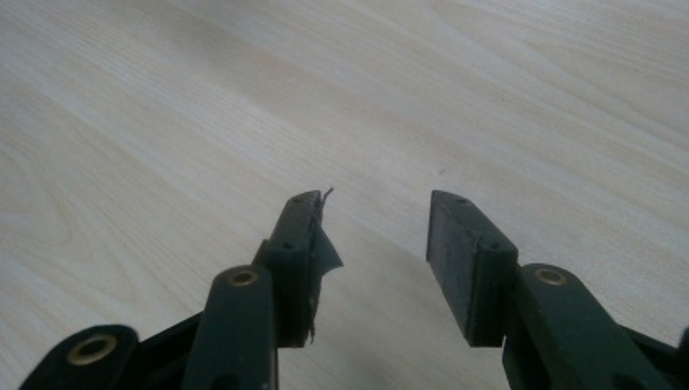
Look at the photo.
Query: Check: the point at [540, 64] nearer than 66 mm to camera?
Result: No.
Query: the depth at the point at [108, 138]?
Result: 180 mm.
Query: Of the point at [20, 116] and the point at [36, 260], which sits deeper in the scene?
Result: The point at [20, 116].
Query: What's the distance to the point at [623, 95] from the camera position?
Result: 153 mm.
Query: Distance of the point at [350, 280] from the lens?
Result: 144 mm.
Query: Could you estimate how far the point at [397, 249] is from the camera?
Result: 146 mm.
